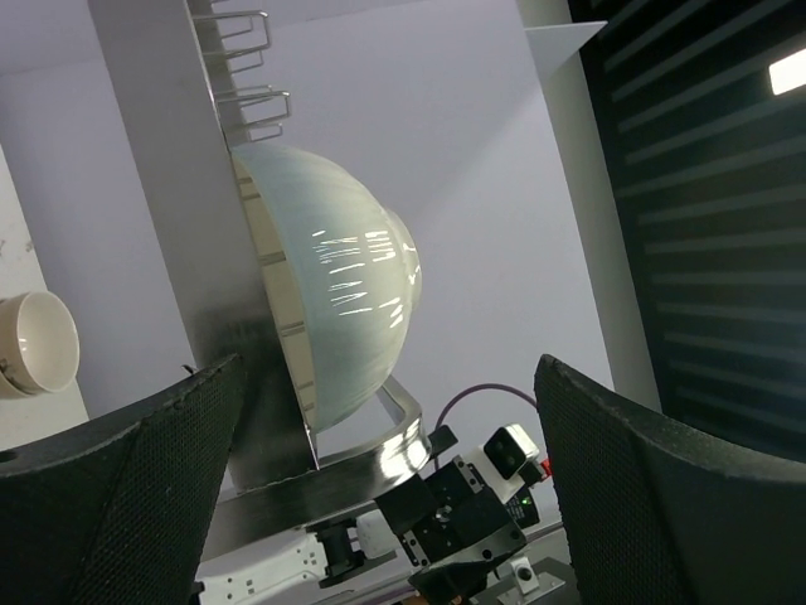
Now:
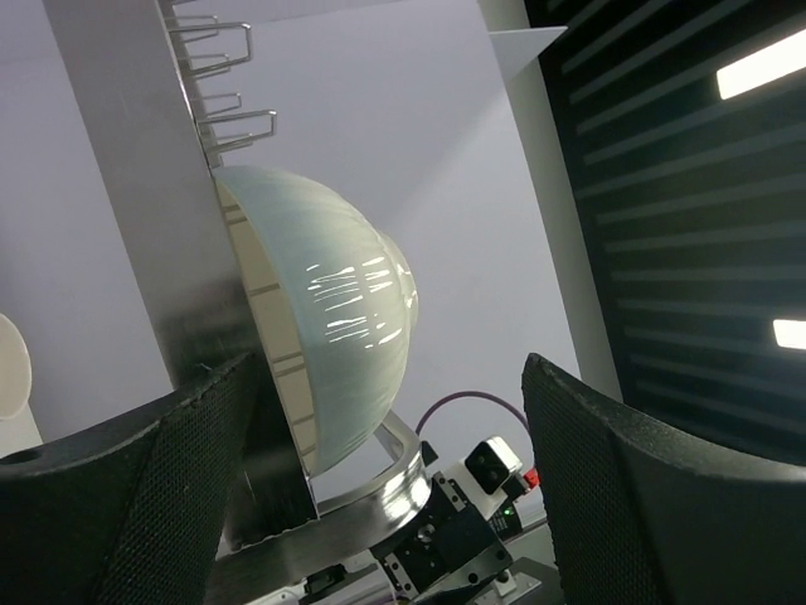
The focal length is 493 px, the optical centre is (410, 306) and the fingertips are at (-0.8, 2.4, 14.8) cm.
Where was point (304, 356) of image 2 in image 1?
[305, 319]
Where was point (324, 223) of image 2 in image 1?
[329, 194]
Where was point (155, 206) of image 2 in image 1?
[179, 179]
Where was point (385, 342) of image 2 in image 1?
[383, 307]
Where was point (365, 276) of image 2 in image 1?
[368, 246]
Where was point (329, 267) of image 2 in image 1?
[332, 234]
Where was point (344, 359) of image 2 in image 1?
[343, 321]
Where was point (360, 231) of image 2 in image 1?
[366, 205]
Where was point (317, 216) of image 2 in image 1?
[324, 187]
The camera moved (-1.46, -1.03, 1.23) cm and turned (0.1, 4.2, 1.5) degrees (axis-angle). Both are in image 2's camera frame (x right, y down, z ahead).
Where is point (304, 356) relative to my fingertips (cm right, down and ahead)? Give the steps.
Match in image 1: (305, 319)
Lens distortion: small
Corrected for the turn = (305, 319) rotated by (-0.1, -4.2, -1.5) degrees = (267, 323)
Disparity in x = 267 - 304 = -37 px
Pixels from centre = 267 - 410 = -143 px
Depth = (focal length × move right - pixels from centre × move ahead) / disparity = (493 × (-1.46) - (-143) × 1.23) / (-37) = (-719.78 - (-175.89)) / (-37) = -543.89 / (-37) = 14.7 cm
Right of the camera = (x - centre x) × depth / focal length = (304 - 410) × 14.7 / 493 = -3.2 cm
Down from the camera = (y - centre y) × depth / focal length = (356 - 306) × 14.7 / 493 = 1.5 cm
Offset = (right, down, depth) - fingertips = (-3.2, 1.5, 14.7) - (-0.8, 2.4, 14.8) = (-2.4, -0.9, -0.1) cm
Is that point where the fingertips would close? maybe
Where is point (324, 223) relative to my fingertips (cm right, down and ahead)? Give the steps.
Match in image 1: (329, 194)
Lens distortion: small
Corrected for the turn = (329, 194) rotated by (-0.1, -4.2, -1.5) degrees = (288, 196)
Disparity in x = 288 - 324 = -36 px
Pixels from centre = 288 - 410 = -122 px
Depth = (focal length × move right - pixels from centre × move ahead) / disparity = (493 × (-1.46) - (-122) × 1.23) / (-36) = (-719.78 - (-150.06)) / (-36) = -569.72 / (-36) = 15.8 cm
Right of the camera = (x - centre x) × depth / focal length = (324 - 410) × 15.8 / 493 = -2.8 cm
Down from the camera = (y - centre y) × depth / focal length = (223 - 306) × 15.8 / 493 = -2.7 cm
Offset = (right, down, depth) - fingertips = (-2.8, -2.7, 15.8) - (-0.8, 2.4, 14.8) = (-2.0, -5.1, 1.0) cm
Is that point where the fingertips would close? no
